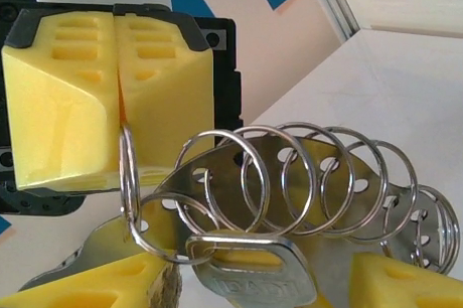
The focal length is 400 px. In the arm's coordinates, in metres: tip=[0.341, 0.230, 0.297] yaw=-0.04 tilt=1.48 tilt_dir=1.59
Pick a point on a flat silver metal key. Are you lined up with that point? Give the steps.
Flat silver metal key: at (259, 290)
Where the gripper would land if lowered straight down: (264, 269)
Gap right in the image ~ -0.001 m
Gap up in the image ~ -0.007 m
Image right, in the arm's axes = (cos(yaw), sin(yaw)) = (cos(-0.04), sin(-0.04)) = (0.999, -0.040)
Image up, in the arm's axes = (-sin(yaw), cos(yaw)) = (0.040, 0.999)
Move = gap right * image right + gap up * image up = -0.001 * (0.999, -0.040) + (-0.007) * (0.040, 0.999) = (-0.001, -0.007) m
Goal = tip + move = (0.341, 0.230) + (-0.001, -0.007) = (0.340, 0.223) m
Length of the move = sqrt((-0.001)**2 + (-0.007)**2) = 0.007 m
Lined up (within 0.02 m)? 0.007 < 0.02, so yes
